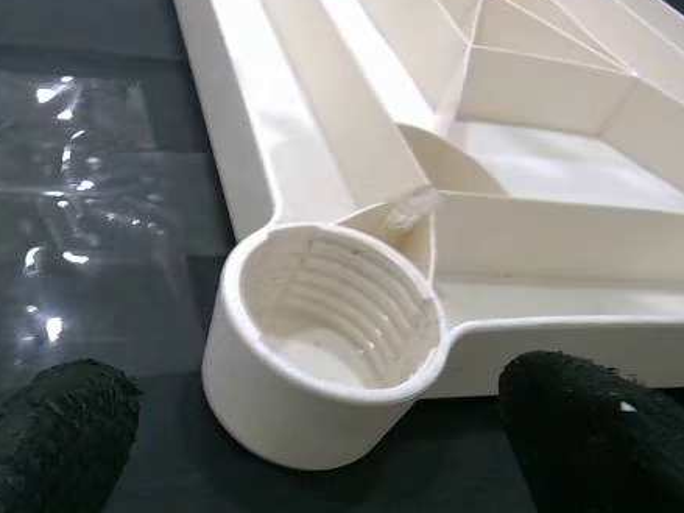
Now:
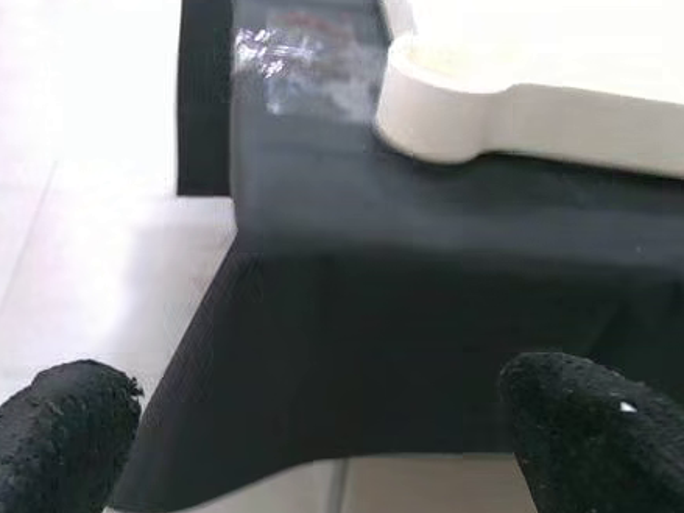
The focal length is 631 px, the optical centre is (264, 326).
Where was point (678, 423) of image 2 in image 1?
on the gripper
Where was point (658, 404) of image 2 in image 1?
on the gripper
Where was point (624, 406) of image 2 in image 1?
on the gripper
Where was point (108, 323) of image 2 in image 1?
out of view
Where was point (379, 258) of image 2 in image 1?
out of view
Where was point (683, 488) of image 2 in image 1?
on the gripper
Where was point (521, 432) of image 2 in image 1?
on the gripper
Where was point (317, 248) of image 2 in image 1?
out of view
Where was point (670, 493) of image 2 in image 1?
on the gripper
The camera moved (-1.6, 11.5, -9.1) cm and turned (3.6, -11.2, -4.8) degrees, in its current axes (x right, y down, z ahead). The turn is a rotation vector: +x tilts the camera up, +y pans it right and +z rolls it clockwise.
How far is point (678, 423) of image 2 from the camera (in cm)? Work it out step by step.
Match in image 1: it moves with the camera, so can't triangulate
Estimated depth: about 7.2 cm
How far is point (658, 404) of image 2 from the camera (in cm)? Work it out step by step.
Match in image 1: it moves with the camera, so can't triangulate
Estimated depth: about 7.5 cm
